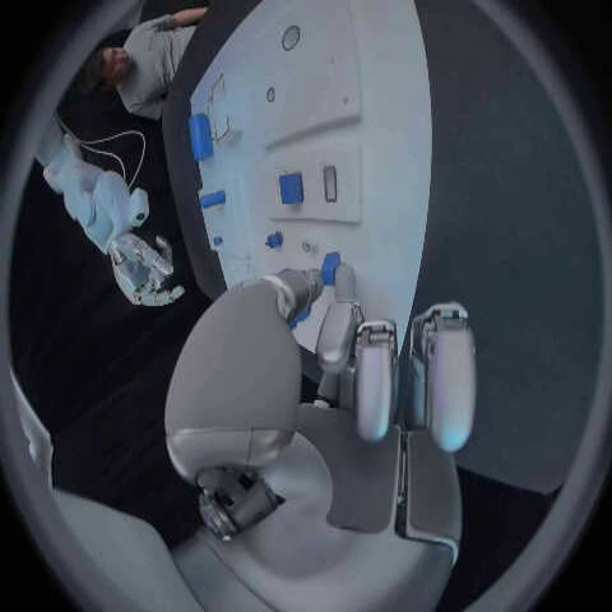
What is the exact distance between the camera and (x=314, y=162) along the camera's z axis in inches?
5.33

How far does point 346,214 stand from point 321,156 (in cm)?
4.7

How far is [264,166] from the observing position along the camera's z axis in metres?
0.172

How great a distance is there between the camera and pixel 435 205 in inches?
3.82

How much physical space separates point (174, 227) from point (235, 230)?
796 millimetres

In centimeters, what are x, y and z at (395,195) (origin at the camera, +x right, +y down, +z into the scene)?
(6.5, -6.6, 11.2)

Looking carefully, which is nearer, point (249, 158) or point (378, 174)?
point (378, 174)

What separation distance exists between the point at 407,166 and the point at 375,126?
3.4 centimetres

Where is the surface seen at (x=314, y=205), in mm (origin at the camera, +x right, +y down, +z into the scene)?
(4, -75, 154)

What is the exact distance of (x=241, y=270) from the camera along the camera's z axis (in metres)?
0.319

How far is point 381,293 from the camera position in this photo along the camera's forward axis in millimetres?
156

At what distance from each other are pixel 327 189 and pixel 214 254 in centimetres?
34.5

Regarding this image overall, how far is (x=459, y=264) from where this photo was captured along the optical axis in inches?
3.98

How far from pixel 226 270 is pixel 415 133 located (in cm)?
39.2

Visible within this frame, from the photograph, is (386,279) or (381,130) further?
(386,279)

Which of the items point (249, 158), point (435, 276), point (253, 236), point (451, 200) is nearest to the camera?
point (451, 200)

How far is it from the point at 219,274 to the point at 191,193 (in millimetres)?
186

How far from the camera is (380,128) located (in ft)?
0.312

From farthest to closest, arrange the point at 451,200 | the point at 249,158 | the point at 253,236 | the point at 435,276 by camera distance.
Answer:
the point at 253,236, the point at 249,158, the point at 435,276, the point at 451,200

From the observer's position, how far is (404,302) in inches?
5.67

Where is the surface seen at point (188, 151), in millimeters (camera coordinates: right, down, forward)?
(-278, -283, 277)

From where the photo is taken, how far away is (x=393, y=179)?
10.8 centimetres

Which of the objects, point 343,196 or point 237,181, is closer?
point 343,196
